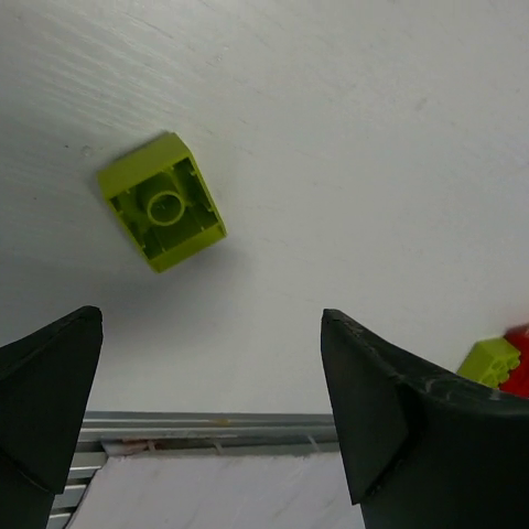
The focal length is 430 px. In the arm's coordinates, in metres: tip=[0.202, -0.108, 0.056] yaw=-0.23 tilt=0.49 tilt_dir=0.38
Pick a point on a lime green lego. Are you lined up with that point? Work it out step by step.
Lime green lego: at (155, 190)
Spot straight below the gripper: (168, 249)
Error right in the image ≈ -0.008 m
Error up in the image ≈ 0.039 m
Image right, in the arm's axes = (cos(yaw), sin(yaw)) = (cos(-0.23), sin(-0.23)) = (0.974, -0.228)
Image up, in the arm's axes = (-sin(yaw), cos(yaw)) = (0.228, 0.974)
Move = error right * image right + error up * image up = -0.008 * (0.974, -0.228) + 0.039 * (0.228, 0.974) = (0.001, 0.040) m
Target = tip + move = (0.202, -0.108) + (0.001, 0.040) = (0.203, -0.068) m
Distance to move = sqrt(0.001^2 + 0.040^2) = 0.040 m
Lined up (within 0.02 m)? 0.040 >= 0.02, so no
